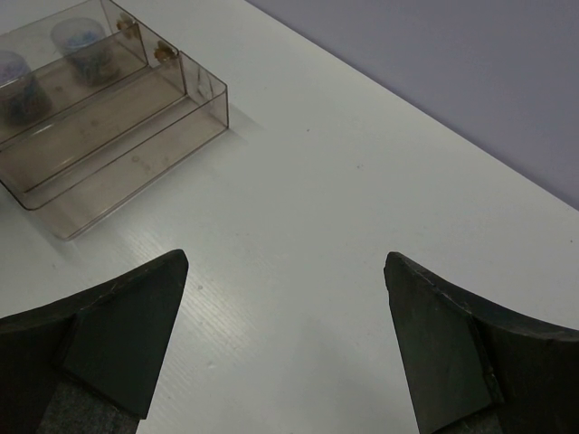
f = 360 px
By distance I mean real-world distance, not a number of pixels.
How far does the spot at x=295, y=271 sit from the spot at x=167, y=384?
About 15.0 centimeters

How far does the spot at x=53, y=121 sit from the spot at x=151, y=60?
About 14.3 centimeters

How far does the spot at x=373, y=108 sit from the spot at x=277, y=384?
About 36.4 centimeters

Range to the spot at x=373, y=108?
About 48.5 centimeters

From where this photo was taken, how far away is the spot at x=167, y=384?
About 29.7 centimeters

I want to know how far the spot at x=151, y=60 is from the camera.
About 46.6 centimeters

